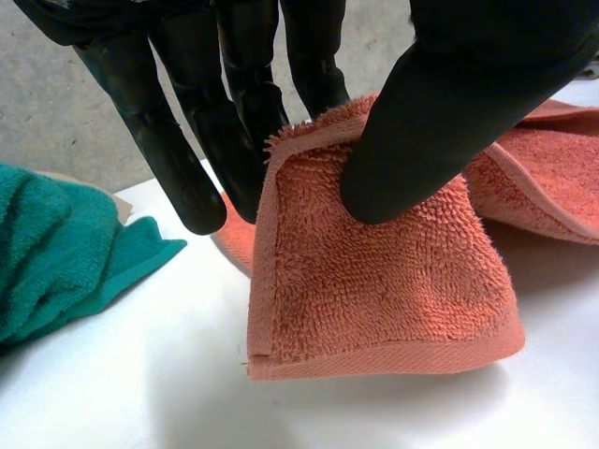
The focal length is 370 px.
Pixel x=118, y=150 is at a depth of 62.9 centimetres.
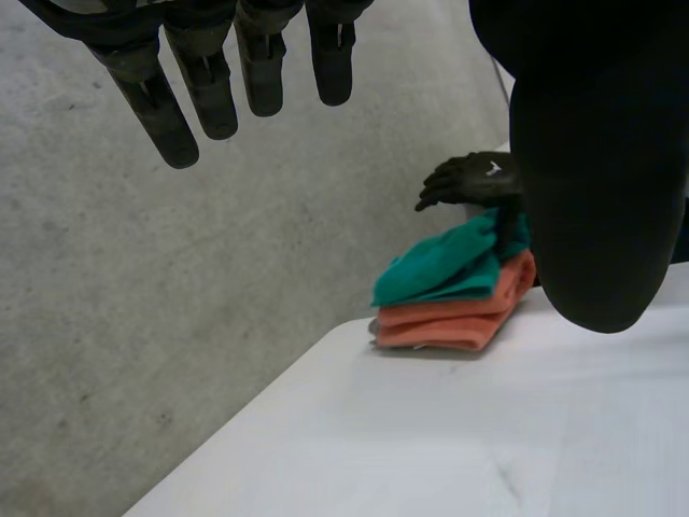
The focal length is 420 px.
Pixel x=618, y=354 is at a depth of 45.3 centimetres.
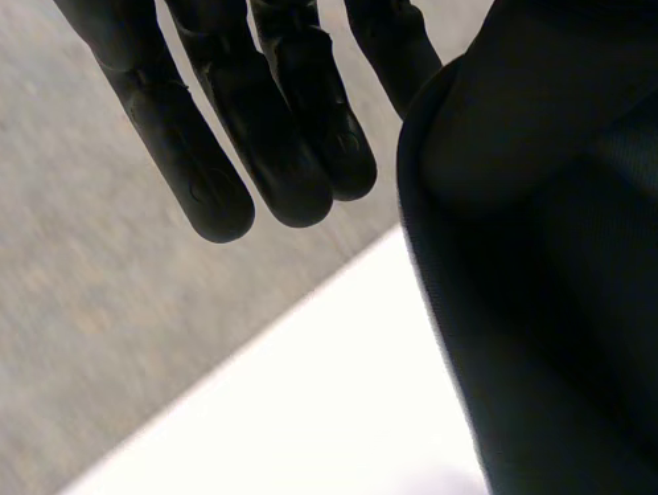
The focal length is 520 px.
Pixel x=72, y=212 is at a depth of 61.4 centimetres.
